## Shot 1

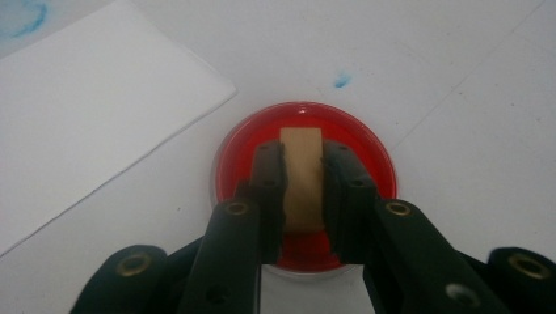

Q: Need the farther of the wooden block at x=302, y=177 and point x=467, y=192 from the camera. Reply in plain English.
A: Point x=467, y=192, I'd say.
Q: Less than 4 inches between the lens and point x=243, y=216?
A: yes
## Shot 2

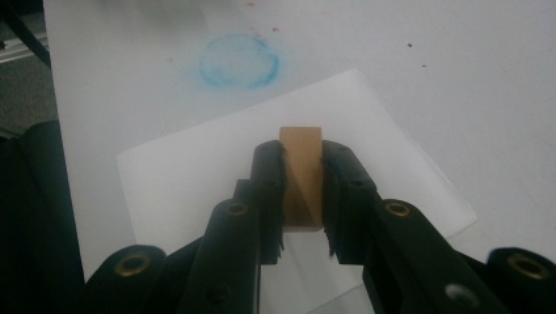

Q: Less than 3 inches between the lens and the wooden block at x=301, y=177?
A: no
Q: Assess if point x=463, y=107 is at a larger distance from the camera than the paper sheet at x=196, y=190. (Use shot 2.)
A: yes
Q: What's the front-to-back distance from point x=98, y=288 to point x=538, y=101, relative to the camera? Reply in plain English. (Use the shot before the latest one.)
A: My estimate is 4.3 inches.
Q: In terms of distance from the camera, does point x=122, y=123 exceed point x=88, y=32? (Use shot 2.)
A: no
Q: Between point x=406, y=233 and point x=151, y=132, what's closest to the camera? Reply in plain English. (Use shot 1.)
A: Point x=406, y=233, it seems.
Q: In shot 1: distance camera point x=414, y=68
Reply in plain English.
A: It's roughly 6.6 inches from the lens.
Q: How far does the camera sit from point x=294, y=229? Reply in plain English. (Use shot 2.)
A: The camera is 3.8 inches from point x=294, y=229.
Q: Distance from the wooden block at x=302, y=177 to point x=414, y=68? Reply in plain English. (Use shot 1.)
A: 4.6 inches
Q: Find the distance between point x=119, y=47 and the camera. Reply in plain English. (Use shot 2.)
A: It's roughly 7.0 inches from the lens.
